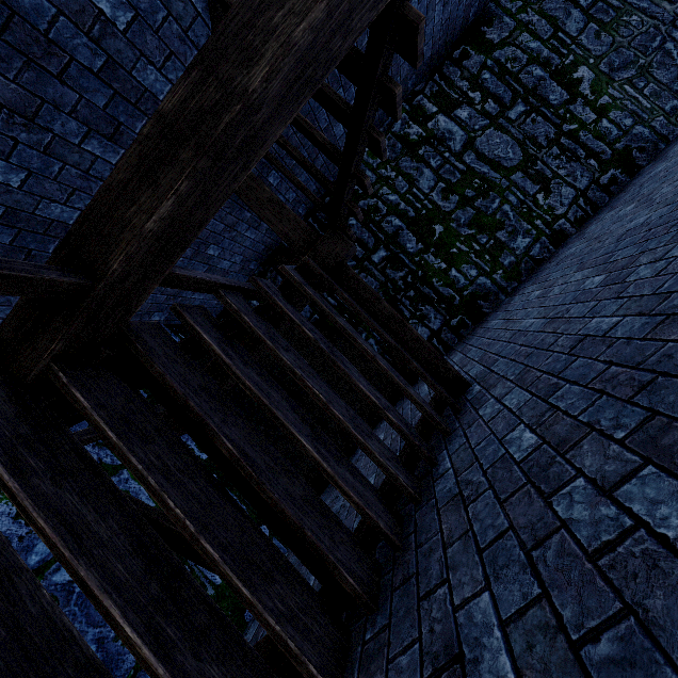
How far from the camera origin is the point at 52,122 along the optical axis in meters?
2.67

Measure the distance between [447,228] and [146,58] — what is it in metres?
5.20

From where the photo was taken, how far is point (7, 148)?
8.49ft

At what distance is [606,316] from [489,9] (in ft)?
22.9

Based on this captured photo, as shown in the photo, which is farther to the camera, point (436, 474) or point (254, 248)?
point (254, 248)

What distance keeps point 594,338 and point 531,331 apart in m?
1.25

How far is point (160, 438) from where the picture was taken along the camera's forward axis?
1845 mm

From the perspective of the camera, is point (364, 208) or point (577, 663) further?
point (364, 208)

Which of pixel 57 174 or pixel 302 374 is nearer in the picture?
pixel 302 374

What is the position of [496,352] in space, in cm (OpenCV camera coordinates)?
(180, 15, 391)

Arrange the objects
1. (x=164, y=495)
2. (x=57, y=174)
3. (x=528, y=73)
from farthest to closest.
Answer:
(x=528, y=73), (x=57, y=174), (x=164, y=495)

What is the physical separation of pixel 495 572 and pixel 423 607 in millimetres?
399

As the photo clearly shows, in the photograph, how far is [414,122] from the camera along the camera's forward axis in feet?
21.5

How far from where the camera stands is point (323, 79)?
5.38 ft

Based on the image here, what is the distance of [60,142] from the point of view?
2.81 metres

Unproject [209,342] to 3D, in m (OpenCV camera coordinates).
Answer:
(-0.86, 0.03, 2.28)

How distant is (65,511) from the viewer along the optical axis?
1.43m

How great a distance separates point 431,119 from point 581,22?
2.85 m

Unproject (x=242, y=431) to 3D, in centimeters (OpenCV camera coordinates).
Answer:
(-59, 57, 210)

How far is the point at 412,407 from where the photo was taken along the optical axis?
202 inches

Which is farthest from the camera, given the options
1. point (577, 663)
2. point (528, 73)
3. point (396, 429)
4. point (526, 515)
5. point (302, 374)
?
point (528, 73)

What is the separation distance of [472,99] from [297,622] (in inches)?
312

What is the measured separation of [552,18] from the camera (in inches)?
236
